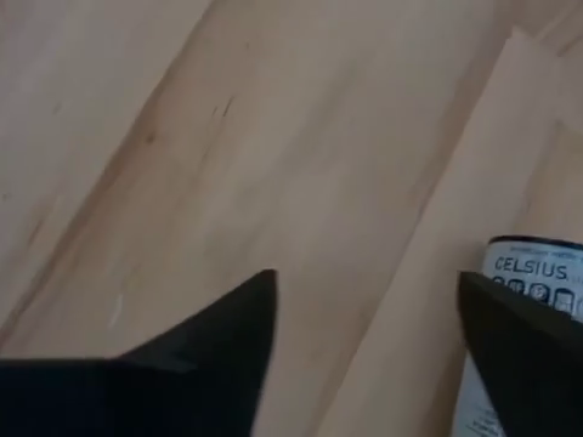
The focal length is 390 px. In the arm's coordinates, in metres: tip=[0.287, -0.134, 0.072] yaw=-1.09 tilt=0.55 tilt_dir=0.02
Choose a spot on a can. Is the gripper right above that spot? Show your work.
Can: at (565, 273)
Going straight down, the gripper lands at: (318, 284)
Offset right in the image ≈ 0.088 m
Offset up in the image ≈ 0.005 m
Image right, in the arm's axes = (cos(yaw), sin(yaw)) = (cos(-1.09), sin(-1.09)) = (0.462, -0.887)
Image up, in the arm's axes = (-sin(yaw), cos(yaw)) = (0.887, 0.462)
Move = offset right × image right + offset up × image up = 0.088 × (0.462, -0.887) + 0.005 × (0.887, 0.462) = (0.045, -0.076) m
Goal = tip + move = (0.287, -0.134) + (0.045, -0.076) = (0.332, -0.210) m
Length of the move = √(0.045² + (-0.076)²) = 0.088 m
Lined up (within 0.02 m)? 0.088 ≥ 0.02, so no
